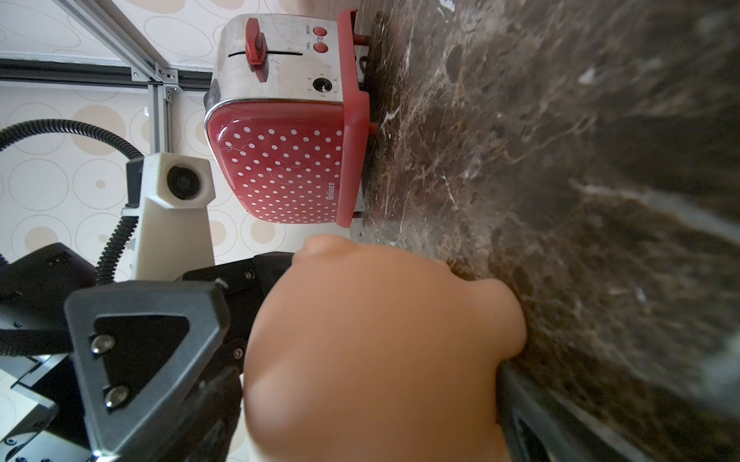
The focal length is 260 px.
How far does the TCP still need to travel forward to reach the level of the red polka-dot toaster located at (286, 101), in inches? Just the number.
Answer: 8.9
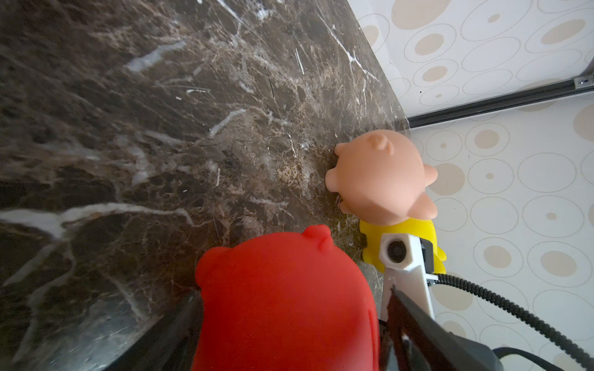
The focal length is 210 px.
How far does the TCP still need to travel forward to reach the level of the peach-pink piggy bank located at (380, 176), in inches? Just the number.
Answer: 5.6
